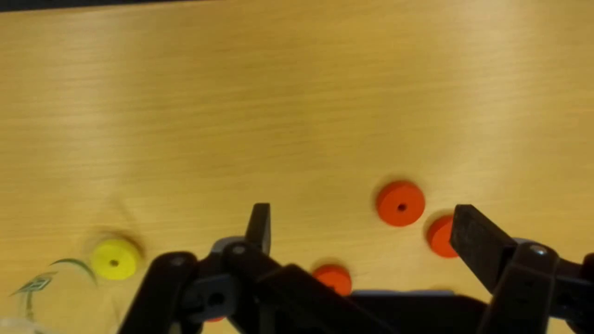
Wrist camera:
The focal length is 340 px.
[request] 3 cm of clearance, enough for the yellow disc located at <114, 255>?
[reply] nope
